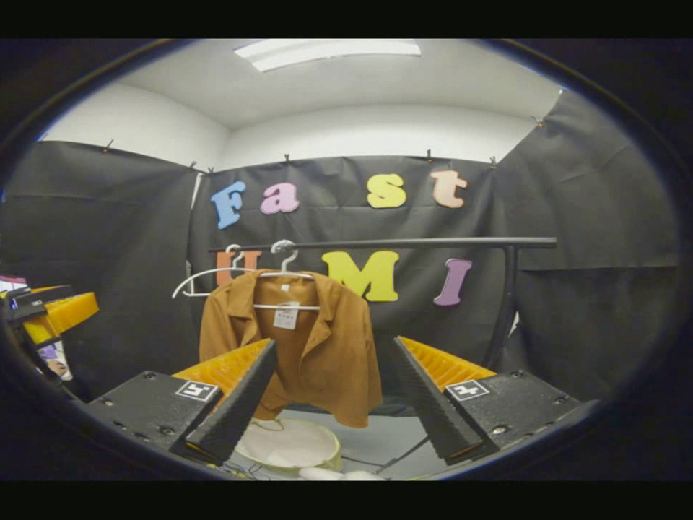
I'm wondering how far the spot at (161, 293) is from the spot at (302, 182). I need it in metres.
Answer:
about 0.982 metres
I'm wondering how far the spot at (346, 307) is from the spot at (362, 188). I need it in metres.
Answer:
about 0.707 metres
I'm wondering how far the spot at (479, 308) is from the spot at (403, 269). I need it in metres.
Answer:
about 0.445 metres
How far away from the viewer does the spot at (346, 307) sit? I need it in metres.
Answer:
about 0.499 metres
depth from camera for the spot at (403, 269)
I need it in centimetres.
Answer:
about 96.1 centimetres
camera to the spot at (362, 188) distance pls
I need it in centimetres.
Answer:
about 98.6 centimetres
